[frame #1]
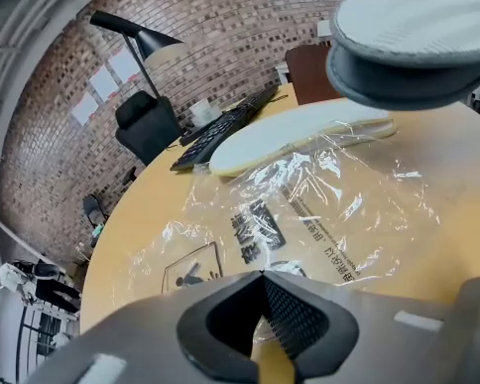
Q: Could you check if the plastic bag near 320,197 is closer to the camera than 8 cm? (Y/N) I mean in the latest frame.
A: N
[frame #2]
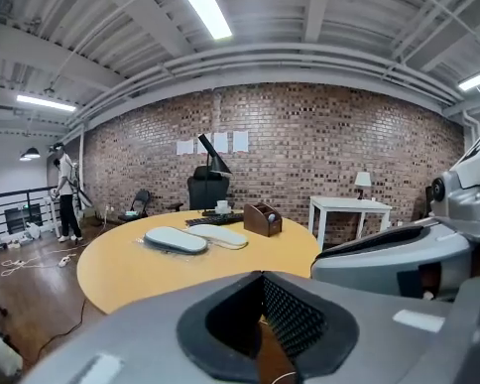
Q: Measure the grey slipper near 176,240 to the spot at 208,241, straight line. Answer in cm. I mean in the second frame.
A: 12.1 cm
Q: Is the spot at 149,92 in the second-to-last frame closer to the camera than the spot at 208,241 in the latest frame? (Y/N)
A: N
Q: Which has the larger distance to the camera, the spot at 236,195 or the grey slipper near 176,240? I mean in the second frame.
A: the spot at 236,195
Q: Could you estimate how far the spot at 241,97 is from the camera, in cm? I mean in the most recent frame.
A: 197.9 cm
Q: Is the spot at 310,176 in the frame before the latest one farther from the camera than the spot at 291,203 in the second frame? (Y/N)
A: N
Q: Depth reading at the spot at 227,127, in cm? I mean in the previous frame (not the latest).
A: 30.6 cm
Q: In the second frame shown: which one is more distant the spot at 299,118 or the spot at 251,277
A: the spot at 299,118
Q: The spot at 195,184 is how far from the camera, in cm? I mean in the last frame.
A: 183.2 cm
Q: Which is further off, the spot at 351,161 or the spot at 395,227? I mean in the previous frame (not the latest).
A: the spot at 351,161
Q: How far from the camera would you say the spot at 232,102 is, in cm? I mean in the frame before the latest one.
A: 143.8 cm
